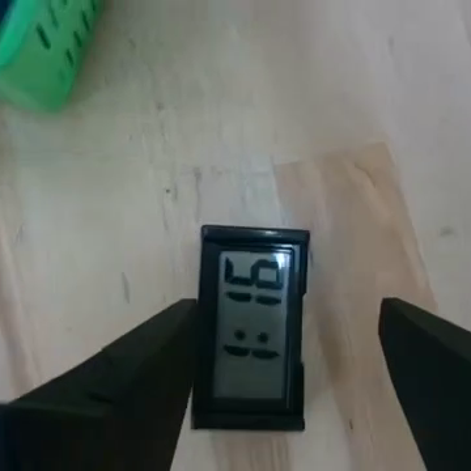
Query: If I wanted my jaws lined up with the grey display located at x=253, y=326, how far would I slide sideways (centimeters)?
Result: left by 1.0 cm
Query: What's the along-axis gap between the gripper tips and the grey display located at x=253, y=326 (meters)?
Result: 0.008 m
